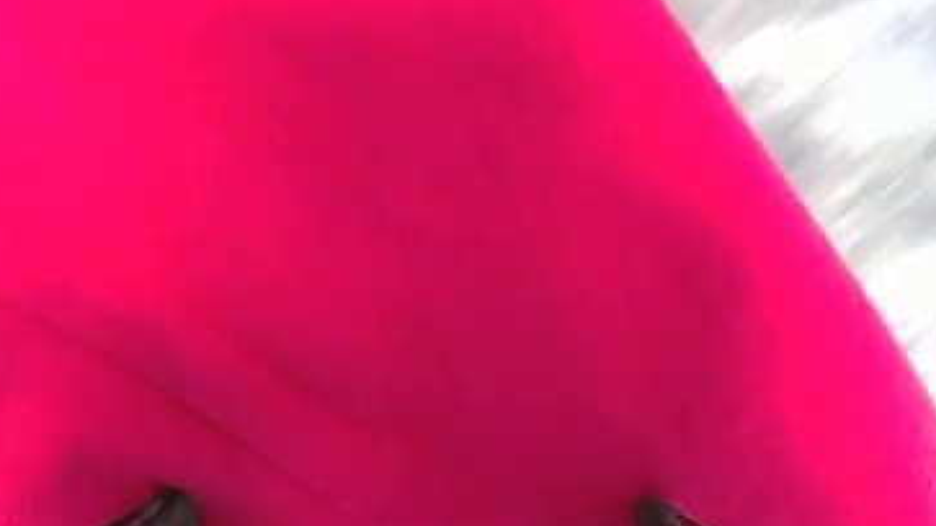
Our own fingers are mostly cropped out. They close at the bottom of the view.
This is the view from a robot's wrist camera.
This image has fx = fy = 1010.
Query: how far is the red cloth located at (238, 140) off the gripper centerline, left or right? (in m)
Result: From here, 0.021 m left.
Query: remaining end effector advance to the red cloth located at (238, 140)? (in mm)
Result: About 24 mm.
